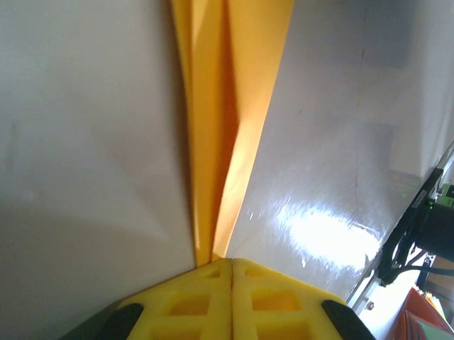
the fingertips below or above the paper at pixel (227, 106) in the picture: below
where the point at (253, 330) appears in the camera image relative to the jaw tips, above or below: below
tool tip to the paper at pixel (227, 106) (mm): 55
